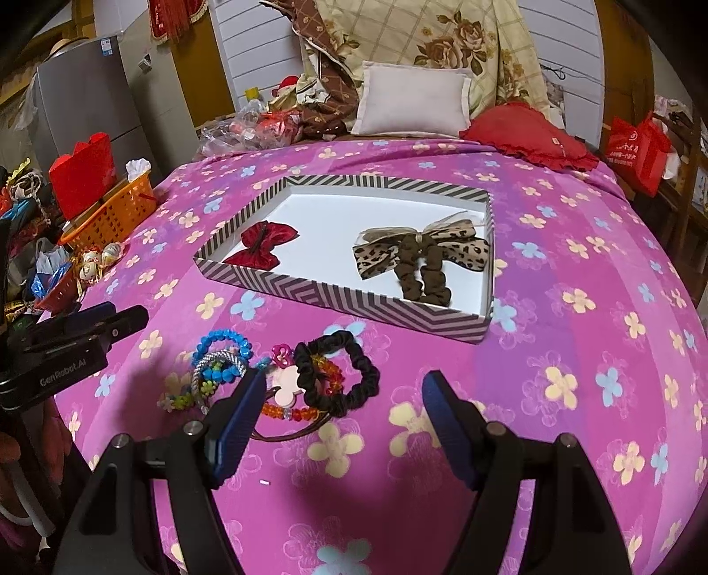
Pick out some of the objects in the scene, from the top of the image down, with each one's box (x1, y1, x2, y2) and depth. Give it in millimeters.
1. white pillow: [351, 61, 472, 138], 720 mm
2. red pillow: [459, 102, 599, 171], 495 mm
3. striped shallow box: [194, 175, 494, 343], 196 mm
4. leopard print hair bow: [353, 212, 489, 306], 250 mm
5. red hair bow: [224, 221, 298, 271], 322 mm
6. brown scrunchie: [394, 234, 451, 307], 225 mm
7. black scrunchie: [293, 330, 380, 418], 178 mm
8. blue beaded bracelet: [192, 330, 253, 368], 227 mm
9. orange beaded bracelet: [262, 355, 344, 422], 200 mm

